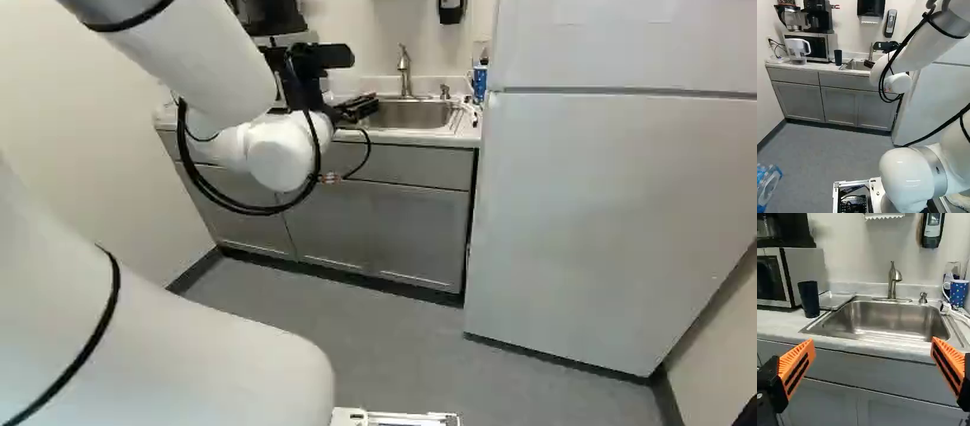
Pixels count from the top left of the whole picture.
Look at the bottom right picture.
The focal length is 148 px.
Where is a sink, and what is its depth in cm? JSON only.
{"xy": [885, 321], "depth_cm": 95.6}
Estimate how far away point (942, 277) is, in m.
0.951
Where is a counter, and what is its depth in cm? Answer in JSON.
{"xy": [767, 327], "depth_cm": 63.5}
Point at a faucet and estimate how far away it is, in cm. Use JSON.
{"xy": [892, 283], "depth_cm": 89.6}
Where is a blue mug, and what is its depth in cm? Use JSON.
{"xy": [958, 292], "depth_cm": 78.8}
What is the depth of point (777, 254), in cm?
67.4
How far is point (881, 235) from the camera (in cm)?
94.4
